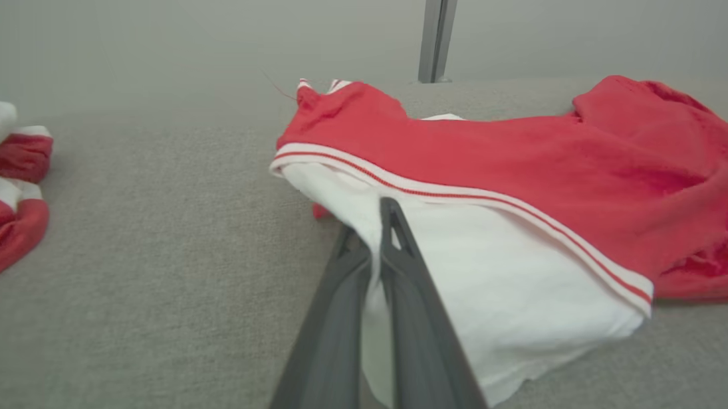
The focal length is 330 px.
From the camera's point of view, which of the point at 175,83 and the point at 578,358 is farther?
the point at 175,83

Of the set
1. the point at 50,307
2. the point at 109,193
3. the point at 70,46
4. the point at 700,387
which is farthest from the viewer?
the point at 70,46

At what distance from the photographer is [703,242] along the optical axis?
153 mm

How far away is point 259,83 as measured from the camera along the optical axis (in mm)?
626

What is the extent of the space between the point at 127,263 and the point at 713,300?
0.317m

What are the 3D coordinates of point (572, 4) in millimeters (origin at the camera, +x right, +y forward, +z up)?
(415, 589, 399)

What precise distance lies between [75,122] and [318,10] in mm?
397

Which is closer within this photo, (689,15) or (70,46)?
(70,46)

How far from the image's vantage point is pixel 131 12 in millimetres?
519

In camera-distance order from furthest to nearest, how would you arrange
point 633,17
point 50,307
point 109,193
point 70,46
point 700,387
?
point 633,17 > point 70,46 > point 109,193 > point 50,307 > point 700,387

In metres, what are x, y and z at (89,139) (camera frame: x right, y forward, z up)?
(-0.243, 0.293, 0.058)

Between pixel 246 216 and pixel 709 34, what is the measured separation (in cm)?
105.9

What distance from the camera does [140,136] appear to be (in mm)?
291

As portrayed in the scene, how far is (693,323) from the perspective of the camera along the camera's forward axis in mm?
152

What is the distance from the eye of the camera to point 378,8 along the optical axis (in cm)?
55.7

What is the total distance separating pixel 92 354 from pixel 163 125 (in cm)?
21.8

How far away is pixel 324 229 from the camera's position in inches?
7.78

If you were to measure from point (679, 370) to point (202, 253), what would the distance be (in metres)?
0.244

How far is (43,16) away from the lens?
50.6 centimetres

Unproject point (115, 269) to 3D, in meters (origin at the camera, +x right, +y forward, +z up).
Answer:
(-0.133, 0.182, -0.035)

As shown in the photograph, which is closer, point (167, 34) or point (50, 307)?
point (50, 307)

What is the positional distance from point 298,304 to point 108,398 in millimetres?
83

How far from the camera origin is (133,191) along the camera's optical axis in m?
0.229
